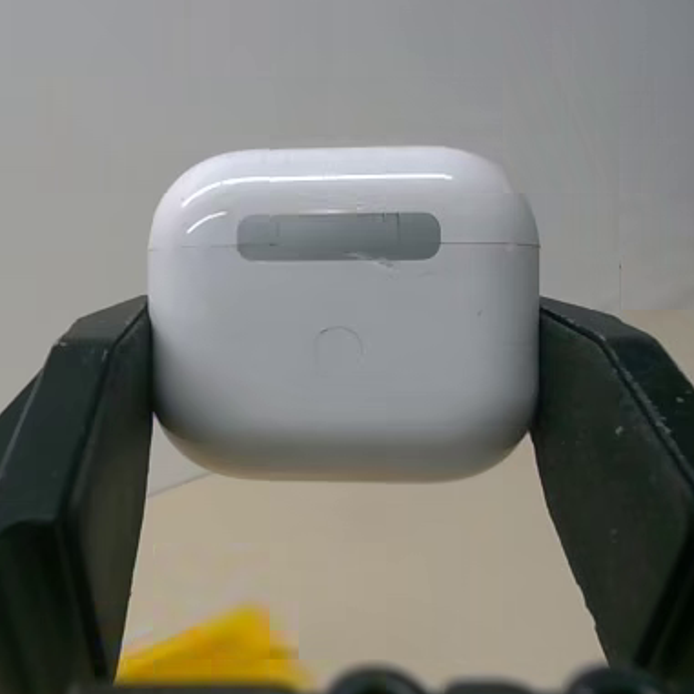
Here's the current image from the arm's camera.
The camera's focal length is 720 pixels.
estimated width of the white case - 2 in.
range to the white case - 3 in.
